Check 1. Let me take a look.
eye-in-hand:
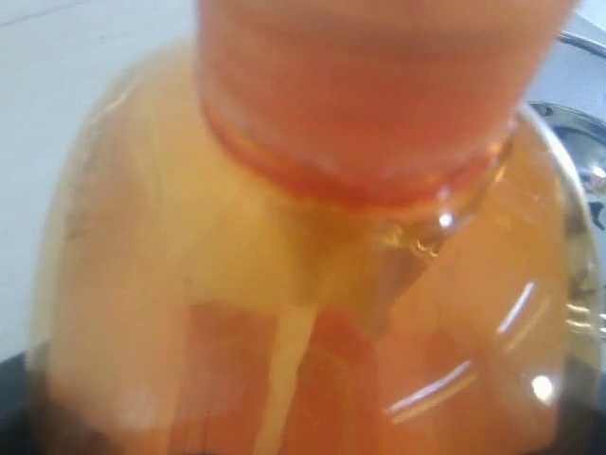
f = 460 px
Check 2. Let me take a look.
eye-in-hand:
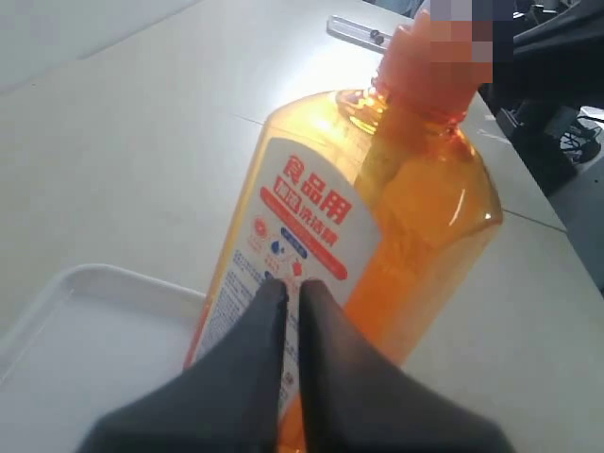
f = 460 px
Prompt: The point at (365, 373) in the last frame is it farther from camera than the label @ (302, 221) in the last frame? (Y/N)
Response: N

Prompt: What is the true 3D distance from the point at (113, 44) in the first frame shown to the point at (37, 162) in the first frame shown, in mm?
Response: Between the point at (113, 44) in the first frame shown and the point at (37, 162) in the first frame shown, the distance is 126 millimetres.

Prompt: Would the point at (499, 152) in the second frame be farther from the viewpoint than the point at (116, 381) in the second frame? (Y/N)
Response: Y

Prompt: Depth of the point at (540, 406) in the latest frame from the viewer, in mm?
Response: The point at (540, 406) in the latest frame is at a depth of 367 millimetres.

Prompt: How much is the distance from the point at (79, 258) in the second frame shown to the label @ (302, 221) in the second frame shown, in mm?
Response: Taking depth into account, the point at (79, 258) in the second frame shown and the label @ (302, 221) in the second frame shown are 247 millimetres apart.

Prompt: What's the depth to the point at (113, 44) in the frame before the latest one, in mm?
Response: The range from the camera to the point at (113, 44) in the frame before the latest one is 378 millimetres.

